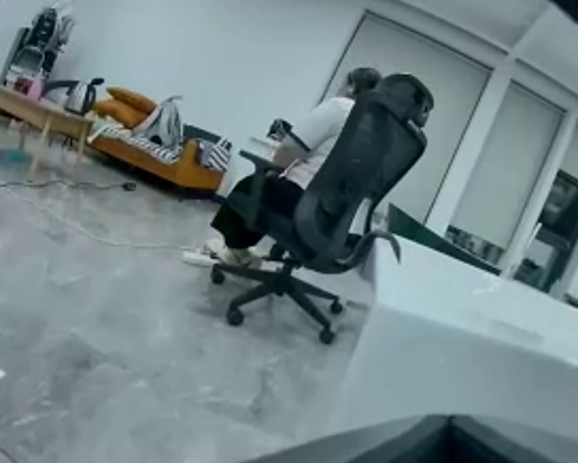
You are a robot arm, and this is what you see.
<question>If I drew a straight line from point <487, 30> to point <368, 26>, how long would it be? I need it in m. Format: JSON</question>
<answer>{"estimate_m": 1.25}</answer>
<question>Any idea how far point <236, 402> is from point <224, 45>? I need it in m. Format: JSON</question>
<answer>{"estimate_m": 3.59}</answer>
<question>In terms of distance to the camera, which is greater: point <224, 45> or point <536, 96>? Format: JSON</question>
<answer>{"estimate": "point <224, 45>"}</answer>
<question>how much further is point <368, 26> than point <236, 402> from the cam
I need it in m. Format: JSON</question>
<answer>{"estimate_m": 2.27}</answer>
<question>Checking: how far is point <294, 107> from my camera right now? I need it in m. Format: JSON</question>
<answer>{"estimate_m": 3.32}</answer>
<question>Camera distance of point <479, 185>? I need it in m. Format: JSON</question>
<answer>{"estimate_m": 2.91}</answer>
